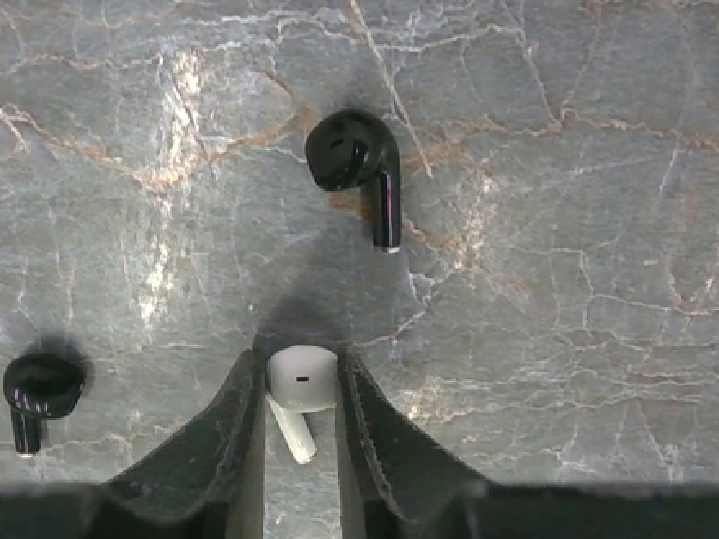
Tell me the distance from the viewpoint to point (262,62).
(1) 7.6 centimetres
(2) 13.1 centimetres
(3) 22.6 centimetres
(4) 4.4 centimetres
(2)
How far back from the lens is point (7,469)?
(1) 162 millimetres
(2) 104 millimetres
(1)
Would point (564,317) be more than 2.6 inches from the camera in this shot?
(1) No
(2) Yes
(2)
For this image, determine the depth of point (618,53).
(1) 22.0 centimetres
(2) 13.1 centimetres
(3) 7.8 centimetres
(2)
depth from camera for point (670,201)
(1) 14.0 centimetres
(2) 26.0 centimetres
(1)
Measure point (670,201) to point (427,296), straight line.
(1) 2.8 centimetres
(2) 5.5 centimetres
(2)
